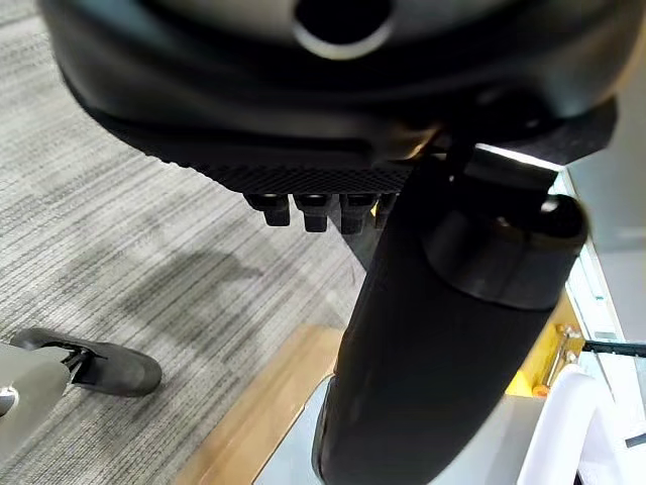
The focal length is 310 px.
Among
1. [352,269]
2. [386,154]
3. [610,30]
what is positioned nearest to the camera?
[610,30]

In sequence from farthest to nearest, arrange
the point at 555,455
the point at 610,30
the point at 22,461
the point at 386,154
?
the point at 22,461 > the point at 555,455 > the point at 386,154 > the point at 610,30

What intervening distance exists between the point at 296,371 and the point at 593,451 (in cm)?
38.0

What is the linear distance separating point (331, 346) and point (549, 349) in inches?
23.87

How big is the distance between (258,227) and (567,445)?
21.62 inches

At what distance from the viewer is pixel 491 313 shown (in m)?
0.061

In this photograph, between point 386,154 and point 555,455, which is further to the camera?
point 555,455

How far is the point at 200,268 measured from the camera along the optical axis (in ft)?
1.814

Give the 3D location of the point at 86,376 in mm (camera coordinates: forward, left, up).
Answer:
(434, 351, -164)

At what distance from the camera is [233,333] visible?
570 millimetres

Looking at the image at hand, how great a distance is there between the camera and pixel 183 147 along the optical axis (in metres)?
0.060

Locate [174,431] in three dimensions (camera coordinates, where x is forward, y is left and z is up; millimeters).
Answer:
(507, 265, -283)

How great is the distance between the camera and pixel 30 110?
472 mm

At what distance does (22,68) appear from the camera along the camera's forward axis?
18.54 inches

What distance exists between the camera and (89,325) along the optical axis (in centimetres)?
47.0

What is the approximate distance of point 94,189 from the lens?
49.7cm

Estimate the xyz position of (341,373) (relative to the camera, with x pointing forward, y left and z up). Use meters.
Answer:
(0.078, -0.002, -0.029)

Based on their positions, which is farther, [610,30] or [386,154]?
[386,154]

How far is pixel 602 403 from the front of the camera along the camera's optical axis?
21.8 centimetres

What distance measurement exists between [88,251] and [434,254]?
0.587 meters

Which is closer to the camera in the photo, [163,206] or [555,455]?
[555,455]

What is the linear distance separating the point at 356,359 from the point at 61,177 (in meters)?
0.615

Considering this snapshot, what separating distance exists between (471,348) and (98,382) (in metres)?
0.549
